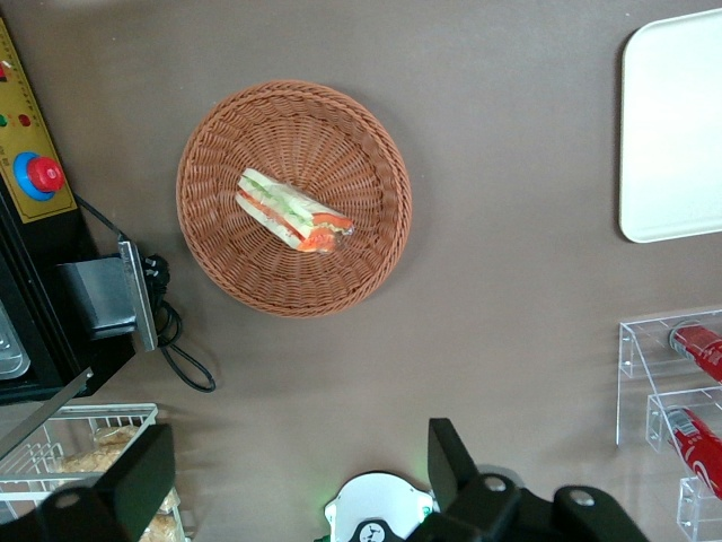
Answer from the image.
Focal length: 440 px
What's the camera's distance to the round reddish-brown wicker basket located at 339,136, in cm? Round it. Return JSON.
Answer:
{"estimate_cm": 55}
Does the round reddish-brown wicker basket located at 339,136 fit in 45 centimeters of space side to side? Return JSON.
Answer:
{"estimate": true}
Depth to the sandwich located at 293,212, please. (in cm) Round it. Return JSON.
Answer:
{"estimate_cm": 49}
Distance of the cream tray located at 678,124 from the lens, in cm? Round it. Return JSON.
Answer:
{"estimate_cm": 54}
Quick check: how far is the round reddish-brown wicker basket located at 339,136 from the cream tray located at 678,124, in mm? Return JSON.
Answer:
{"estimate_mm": 419}
